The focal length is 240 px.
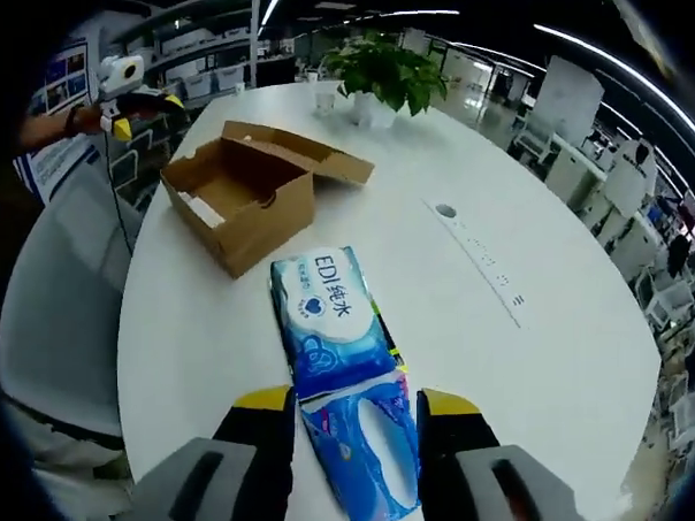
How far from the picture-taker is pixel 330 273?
0.237m

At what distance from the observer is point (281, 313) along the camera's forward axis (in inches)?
9.46

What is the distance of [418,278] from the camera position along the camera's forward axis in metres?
0.322

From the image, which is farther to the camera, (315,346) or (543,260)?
(543,260)

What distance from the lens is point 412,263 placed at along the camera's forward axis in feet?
1.113

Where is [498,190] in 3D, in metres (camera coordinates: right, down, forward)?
(0.392, -0.192, 0.530)

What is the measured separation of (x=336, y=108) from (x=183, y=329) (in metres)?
0.944

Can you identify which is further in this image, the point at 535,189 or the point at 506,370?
the point at 535,189

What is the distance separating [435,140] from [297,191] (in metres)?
0.606

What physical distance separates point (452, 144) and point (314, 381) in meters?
0.819

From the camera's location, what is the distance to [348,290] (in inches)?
8.79

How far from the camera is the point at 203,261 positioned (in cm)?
31.9

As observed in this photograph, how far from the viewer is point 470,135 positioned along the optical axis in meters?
0.844

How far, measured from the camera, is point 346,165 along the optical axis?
35.4 centimetres

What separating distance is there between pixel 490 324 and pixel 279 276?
0.274 metres

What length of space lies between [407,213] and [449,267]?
0.128 m

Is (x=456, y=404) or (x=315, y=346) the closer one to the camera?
(x=456, y=404)

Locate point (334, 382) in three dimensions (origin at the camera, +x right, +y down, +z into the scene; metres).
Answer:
(-0.012, 0.101, 0.185)

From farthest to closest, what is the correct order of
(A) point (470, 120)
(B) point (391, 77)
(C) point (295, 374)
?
(A) point (470, 120) → (B) point (391, 77) → (C) point (295, 374)

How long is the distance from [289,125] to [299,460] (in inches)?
32.57

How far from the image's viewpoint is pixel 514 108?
12.506 ft

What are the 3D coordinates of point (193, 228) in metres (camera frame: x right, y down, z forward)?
(-0.253, -0.057, 0.342)

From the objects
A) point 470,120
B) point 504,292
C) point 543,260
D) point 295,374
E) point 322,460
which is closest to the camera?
point 322,460
